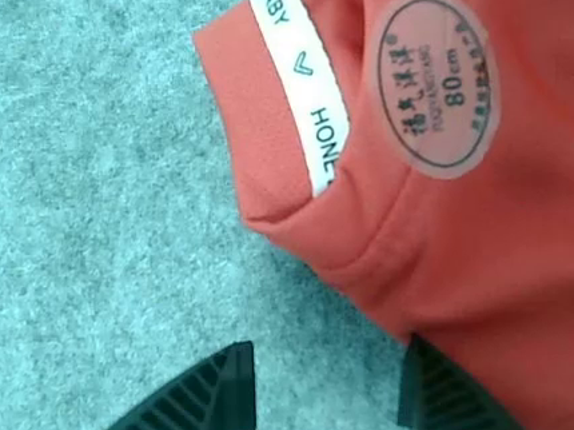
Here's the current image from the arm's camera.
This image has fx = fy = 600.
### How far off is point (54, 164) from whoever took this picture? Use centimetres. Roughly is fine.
Roughly 17 cm

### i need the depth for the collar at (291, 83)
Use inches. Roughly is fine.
Roughly 5 in

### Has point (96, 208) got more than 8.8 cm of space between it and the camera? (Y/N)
Y

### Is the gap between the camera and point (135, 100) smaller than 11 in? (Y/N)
Y

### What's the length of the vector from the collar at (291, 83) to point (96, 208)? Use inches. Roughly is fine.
Roughly 3 in

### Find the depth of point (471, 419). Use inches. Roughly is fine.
Roughly 4 in

